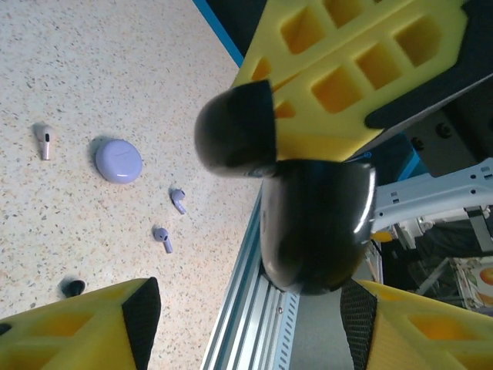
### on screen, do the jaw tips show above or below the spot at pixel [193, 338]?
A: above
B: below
A

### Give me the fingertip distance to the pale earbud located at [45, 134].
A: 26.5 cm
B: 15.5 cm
A

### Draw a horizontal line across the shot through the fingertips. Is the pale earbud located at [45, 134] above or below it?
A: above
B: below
A

